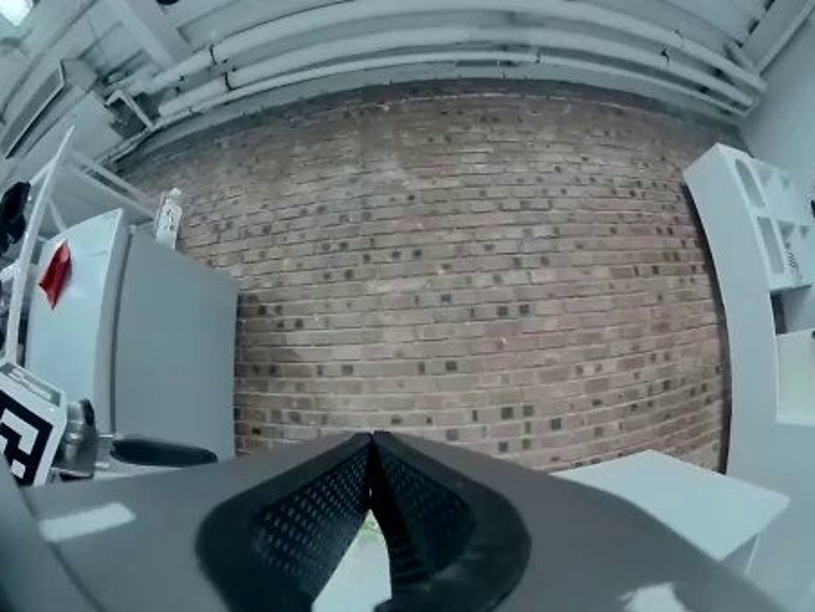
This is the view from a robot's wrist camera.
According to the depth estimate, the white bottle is 71.4 cm from the camera.
